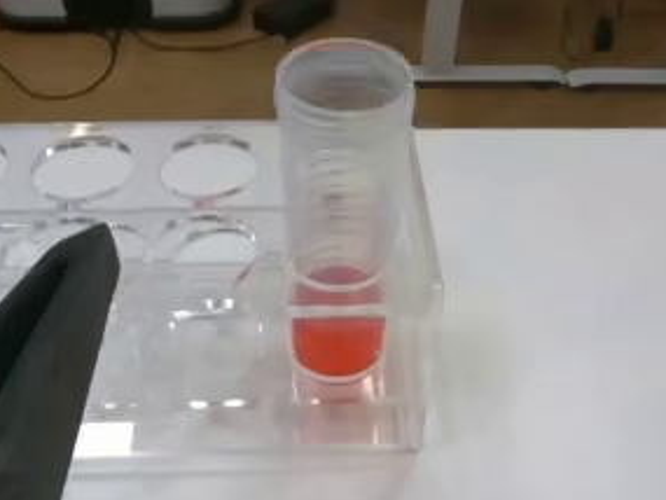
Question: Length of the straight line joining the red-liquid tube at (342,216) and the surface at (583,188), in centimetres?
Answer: 18.1 centimetres or so.

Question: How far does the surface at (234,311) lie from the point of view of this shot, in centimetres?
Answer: The camera is 24.2 centimetres from the surface at (234,311).

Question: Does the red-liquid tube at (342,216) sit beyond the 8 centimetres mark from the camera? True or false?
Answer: true

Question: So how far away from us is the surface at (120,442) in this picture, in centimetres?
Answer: It's 23.1 centimetres away.

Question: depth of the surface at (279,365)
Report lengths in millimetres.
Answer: 244 millimetres or so.

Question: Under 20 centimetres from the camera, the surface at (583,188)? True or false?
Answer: false

